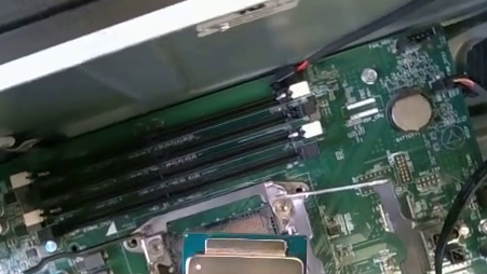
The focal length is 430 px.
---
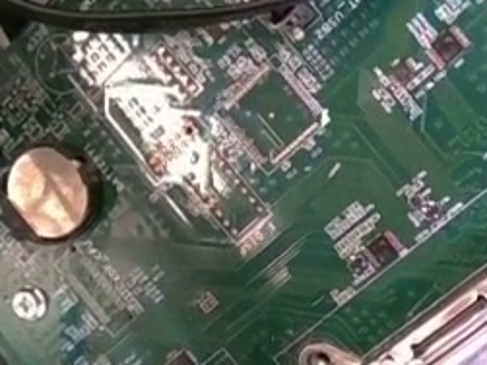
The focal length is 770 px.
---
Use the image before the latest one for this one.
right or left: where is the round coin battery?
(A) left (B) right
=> (B) right
